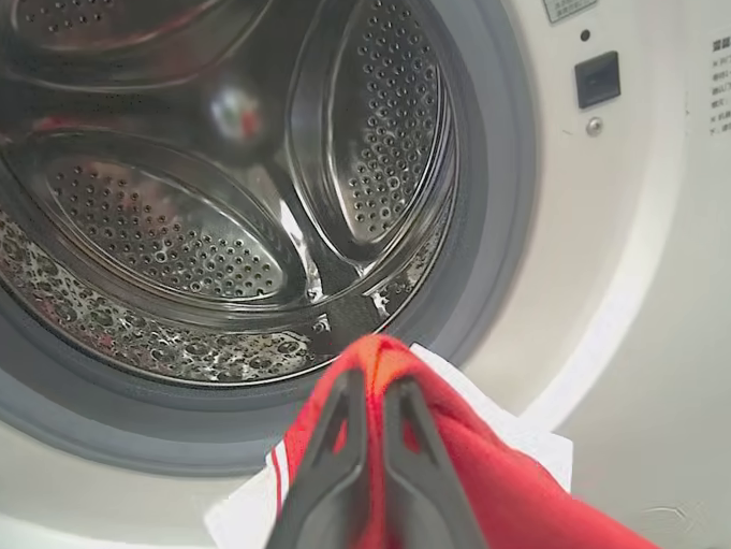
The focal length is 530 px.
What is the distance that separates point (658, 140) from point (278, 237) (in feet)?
1.428

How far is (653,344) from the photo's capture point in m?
0.342

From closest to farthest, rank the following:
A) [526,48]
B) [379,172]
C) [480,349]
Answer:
[526,48]
[480,349]
[379,172]

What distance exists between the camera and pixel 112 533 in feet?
1.084

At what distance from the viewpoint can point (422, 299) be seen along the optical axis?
31.7 centimetres

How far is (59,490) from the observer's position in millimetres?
316

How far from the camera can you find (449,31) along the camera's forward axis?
246 mm

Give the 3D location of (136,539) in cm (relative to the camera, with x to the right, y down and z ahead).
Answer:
(-15.5, 18.0, 33.5)

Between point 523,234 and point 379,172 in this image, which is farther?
point 379,172

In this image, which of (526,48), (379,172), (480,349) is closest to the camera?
(526,48)

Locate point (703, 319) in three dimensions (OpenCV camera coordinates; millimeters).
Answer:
(226, 30, 340)

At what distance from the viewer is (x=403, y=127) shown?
59.0 centimetres

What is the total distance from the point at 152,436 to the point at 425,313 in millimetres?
189

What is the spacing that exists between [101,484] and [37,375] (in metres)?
0.085

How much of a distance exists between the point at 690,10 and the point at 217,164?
18.09 inches

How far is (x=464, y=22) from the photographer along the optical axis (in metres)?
0.245

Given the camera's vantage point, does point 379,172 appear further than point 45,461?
Yes

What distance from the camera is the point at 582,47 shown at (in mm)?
261

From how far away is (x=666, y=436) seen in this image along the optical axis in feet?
1.274

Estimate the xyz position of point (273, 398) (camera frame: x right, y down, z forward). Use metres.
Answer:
(-0.060, 0.081, 0.335)

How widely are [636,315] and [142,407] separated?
31.4cm

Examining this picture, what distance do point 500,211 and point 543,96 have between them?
0.201 feet
